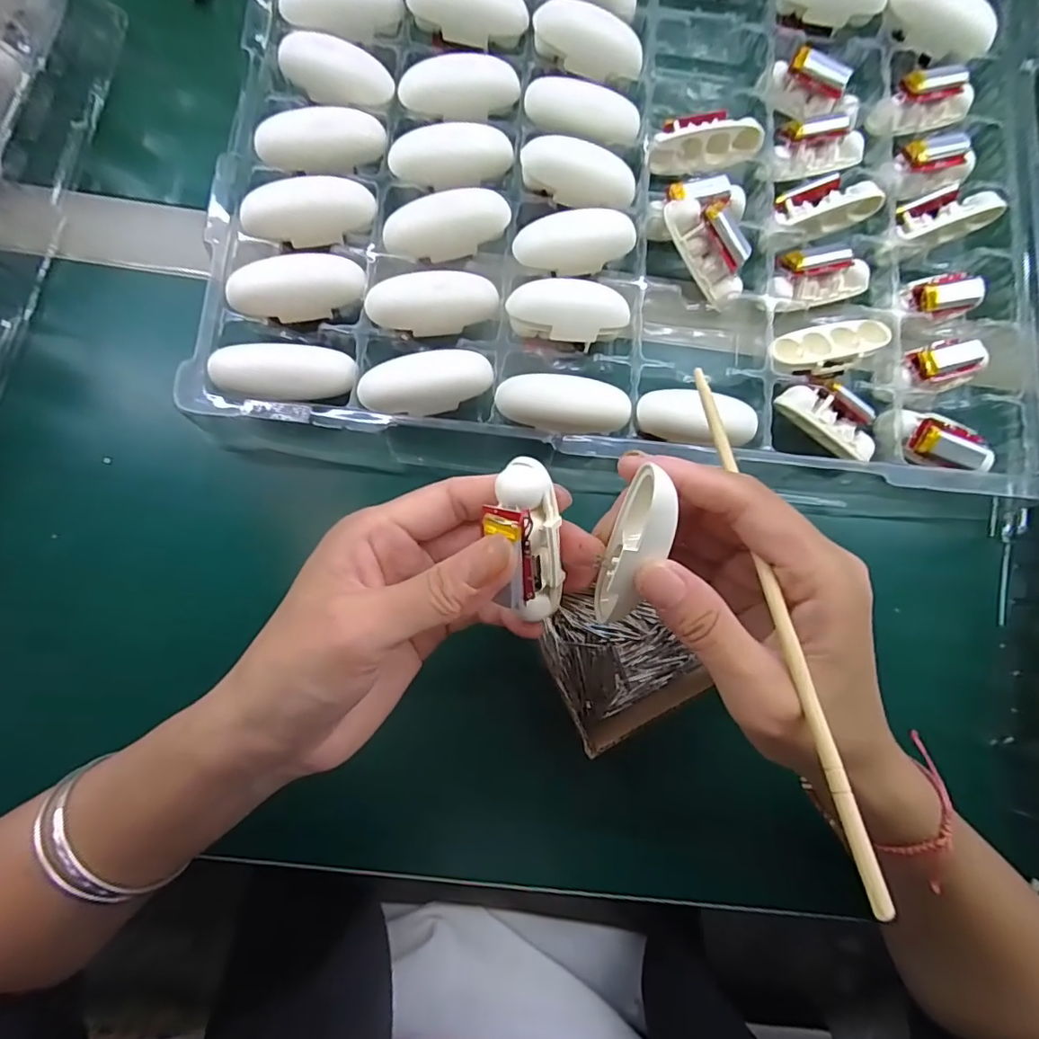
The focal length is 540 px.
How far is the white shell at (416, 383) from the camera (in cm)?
27.6
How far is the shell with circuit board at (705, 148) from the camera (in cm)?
31.8
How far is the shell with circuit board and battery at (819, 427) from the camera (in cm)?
28.8
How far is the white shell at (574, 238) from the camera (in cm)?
29.0
